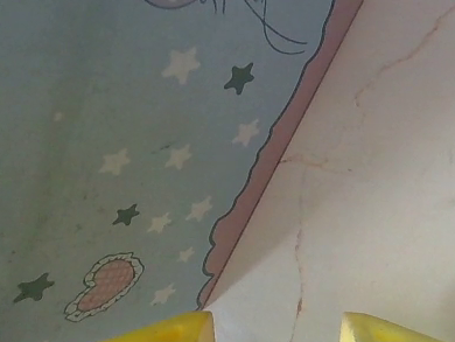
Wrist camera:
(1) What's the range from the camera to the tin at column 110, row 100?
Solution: 7.1 centimetres
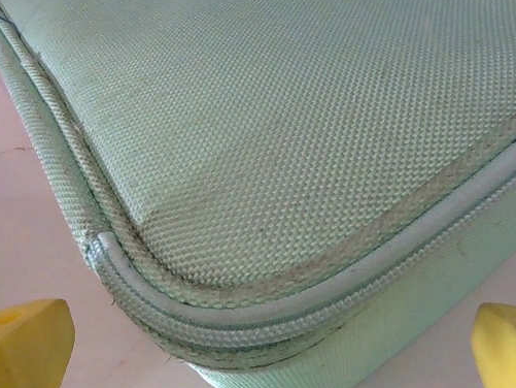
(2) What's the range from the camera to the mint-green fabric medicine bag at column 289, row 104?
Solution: 10.8 centimetres
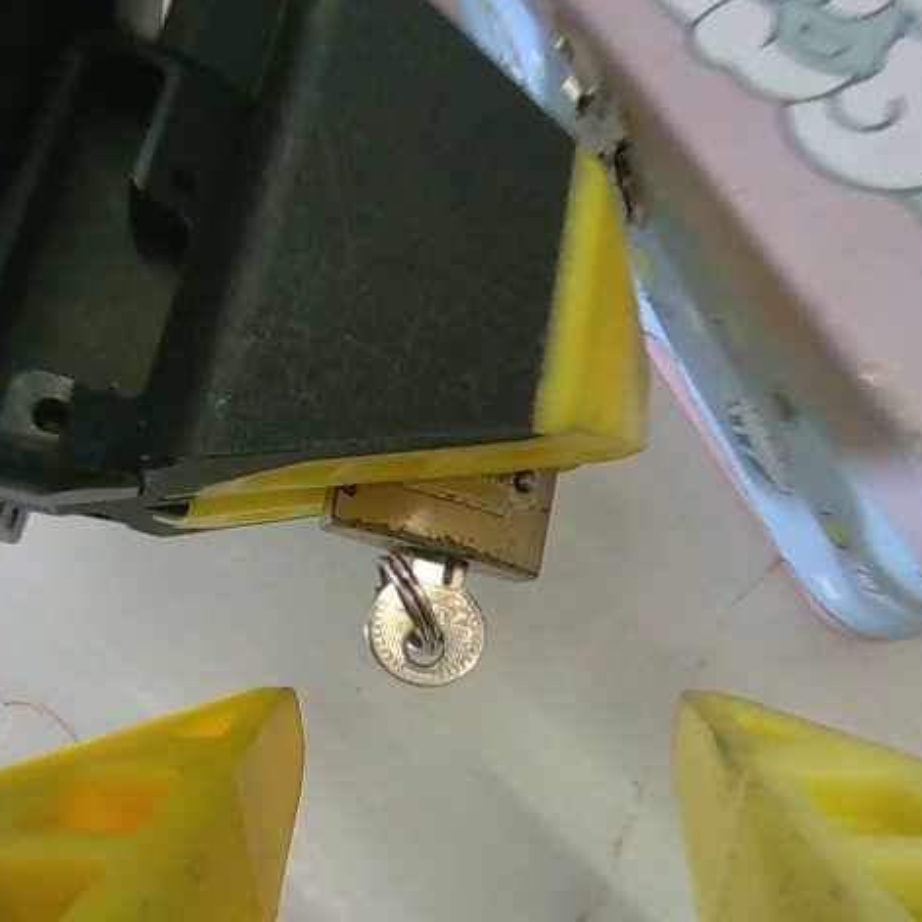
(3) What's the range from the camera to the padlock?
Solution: 10.0 centimetres
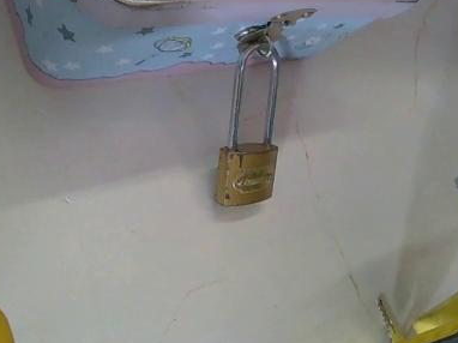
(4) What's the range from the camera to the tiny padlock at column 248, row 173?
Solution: 21.2 centimetres
